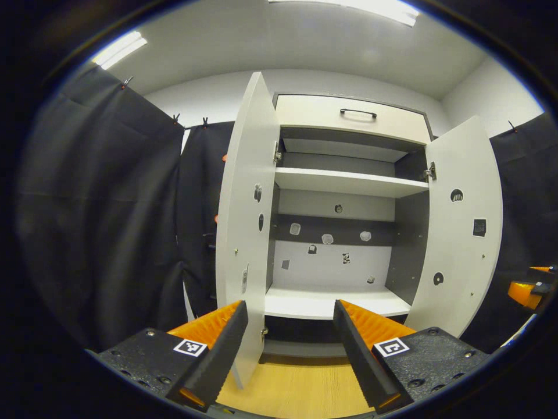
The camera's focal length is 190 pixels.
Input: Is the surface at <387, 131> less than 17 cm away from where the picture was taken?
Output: No.
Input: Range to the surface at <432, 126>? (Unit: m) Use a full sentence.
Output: Looking through the camera, the surface at <432, 126> is about 0.663 m away.
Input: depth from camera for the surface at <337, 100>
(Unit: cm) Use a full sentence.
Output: Relative to the camera, the surface at <337, 100> sits at a depth of 43.7 cm.
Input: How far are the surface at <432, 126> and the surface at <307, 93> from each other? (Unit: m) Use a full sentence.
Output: Taking depth into account, the surface at <432, 126> and the surface at <307, 93> are 0.800 m apart.
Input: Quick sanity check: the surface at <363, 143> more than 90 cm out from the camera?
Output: No.
